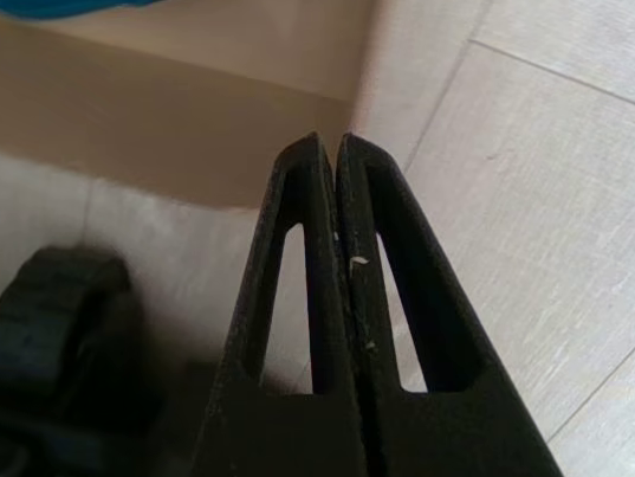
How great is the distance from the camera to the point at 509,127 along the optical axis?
456 mm

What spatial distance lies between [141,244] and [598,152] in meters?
0.328

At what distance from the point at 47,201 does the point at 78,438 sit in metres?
0.208

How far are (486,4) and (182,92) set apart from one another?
176 millimetres

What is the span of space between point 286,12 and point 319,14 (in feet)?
0.062

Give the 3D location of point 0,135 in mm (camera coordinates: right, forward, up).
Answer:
(-168, 392, 54)

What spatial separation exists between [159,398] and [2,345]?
0.179 m

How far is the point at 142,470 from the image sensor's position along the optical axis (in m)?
0.431

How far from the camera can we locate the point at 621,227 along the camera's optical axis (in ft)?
1.592

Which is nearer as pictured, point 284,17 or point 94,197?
point 284,17

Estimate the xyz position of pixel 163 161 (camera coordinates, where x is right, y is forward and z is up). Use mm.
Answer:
(-81, 397, 41)

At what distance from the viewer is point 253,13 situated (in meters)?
0.430

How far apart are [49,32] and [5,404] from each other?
23.1cm

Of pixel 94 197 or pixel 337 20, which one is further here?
pixel 94 197

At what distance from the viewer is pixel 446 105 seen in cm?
45.5

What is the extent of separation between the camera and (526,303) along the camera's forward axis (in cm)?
53.9

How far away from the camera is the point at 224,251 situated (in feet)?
1.858

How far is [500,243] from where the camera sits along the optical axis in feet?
1.678

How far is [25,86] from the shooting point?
422 millimetres

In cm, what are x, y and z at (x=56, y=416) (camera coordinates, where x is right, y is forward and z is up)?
(-15.9, 46.3, -10.7)
